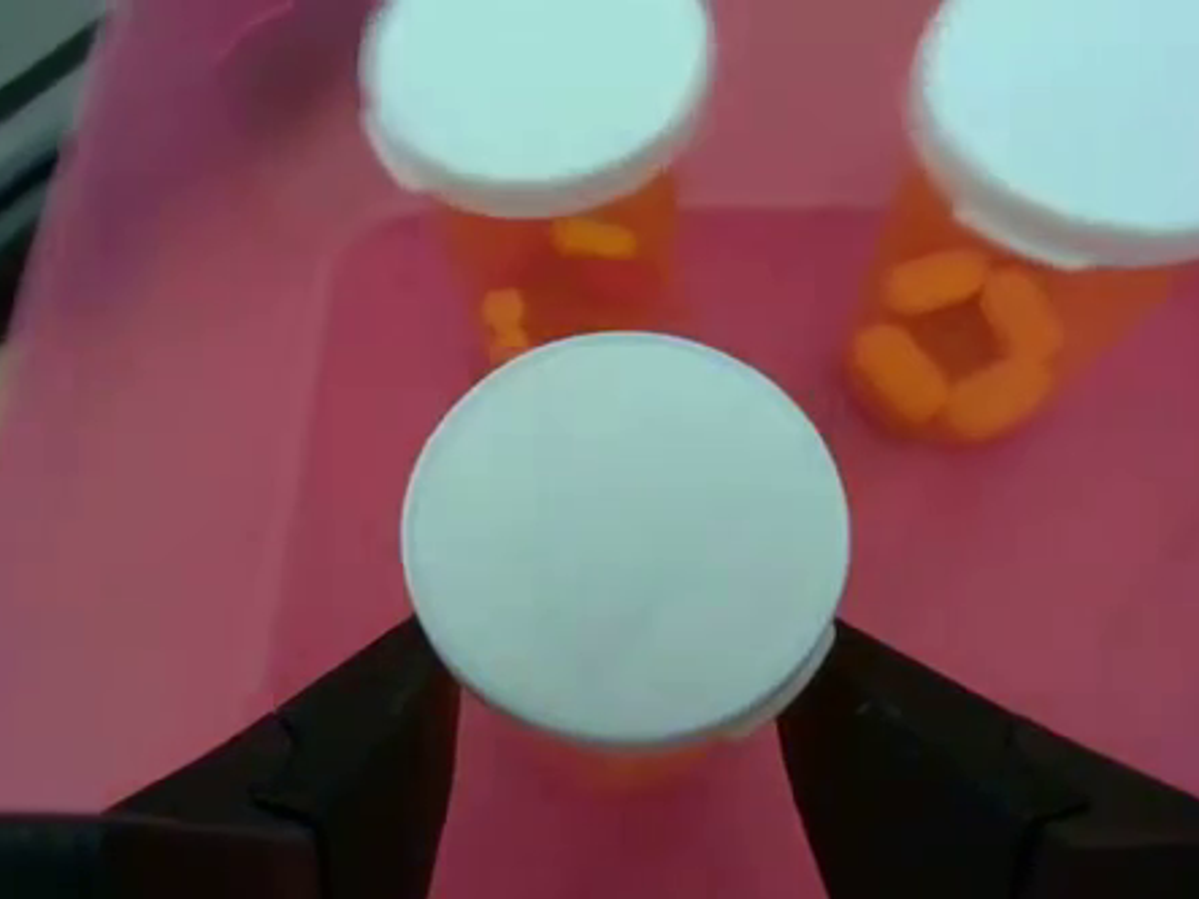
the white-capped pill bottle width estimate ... 3.9 centimetres
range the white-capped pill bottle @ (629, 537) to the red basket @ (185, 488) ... 11.1 centimetres
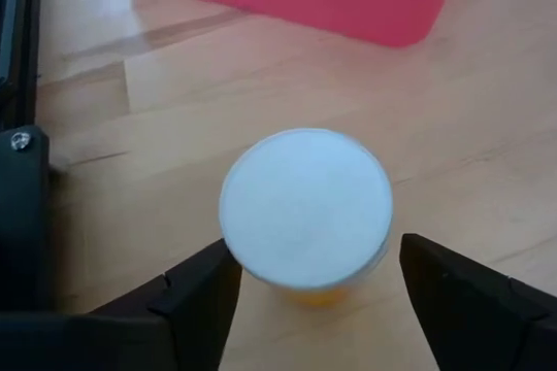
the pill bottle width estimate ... 4.3 centimetres
